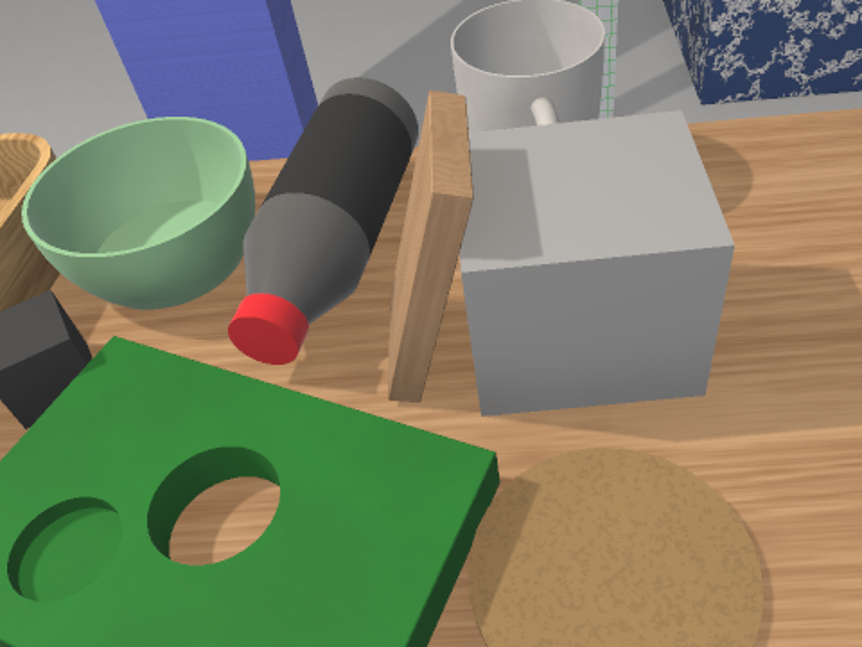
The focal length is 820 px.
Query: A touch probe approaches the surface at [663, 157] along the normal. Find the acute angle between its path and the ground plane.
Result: 90 deg
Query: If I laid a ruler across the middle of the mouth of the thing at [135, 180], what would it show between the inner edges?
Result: 99 mm
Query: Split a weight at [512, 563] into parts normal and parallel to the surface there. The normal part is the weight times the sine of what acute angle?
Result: 90 deg
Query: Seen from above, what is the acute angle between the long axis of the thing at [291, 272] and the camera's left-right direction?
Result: 76 deg
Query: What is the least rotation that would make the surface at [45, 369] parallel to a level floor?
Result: 90 deg
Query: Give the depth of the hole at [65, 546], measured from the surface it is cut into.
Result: 8 mm
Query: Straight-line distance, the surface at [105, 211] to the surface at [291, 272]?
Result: 150 mm
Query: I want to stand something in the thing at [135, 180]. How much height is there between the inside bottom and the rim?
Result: 44 mm
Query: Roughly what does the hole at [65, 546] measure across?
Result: 40 mm
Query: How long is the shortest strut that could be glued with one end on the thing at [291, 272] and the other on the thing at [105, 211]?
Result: 8 mm
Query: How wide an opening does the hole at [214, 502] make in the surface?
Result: 48 mm
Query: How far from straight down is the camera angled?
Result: 43 deg
